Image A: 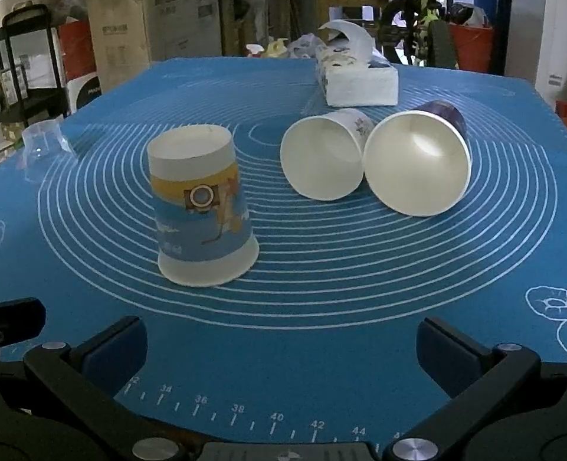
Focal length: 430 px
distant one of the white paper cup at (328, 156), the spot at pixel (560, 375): white paper cup at (328, 156)
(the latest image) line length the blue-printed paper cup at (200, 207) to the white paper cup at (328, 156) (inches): 5.0
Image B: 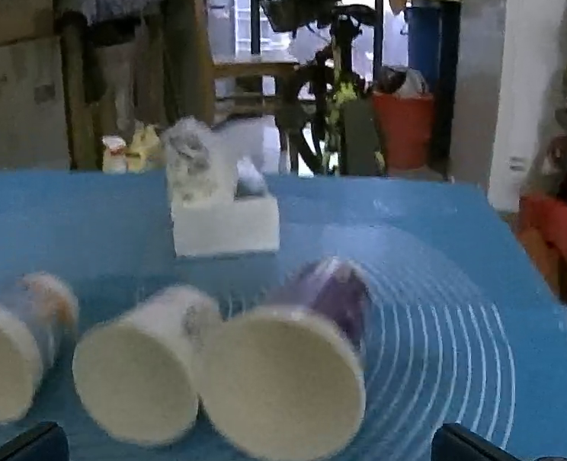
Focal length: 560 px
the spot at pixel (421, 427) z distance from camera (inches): 11.6
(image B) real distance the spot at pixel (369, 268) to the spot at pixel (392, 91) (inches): 76.5
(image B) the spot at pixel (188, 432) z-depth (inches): 11.4
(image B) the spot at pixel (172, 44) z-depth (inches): 88.0
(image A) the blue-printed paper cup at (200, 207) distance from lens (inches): 10.0
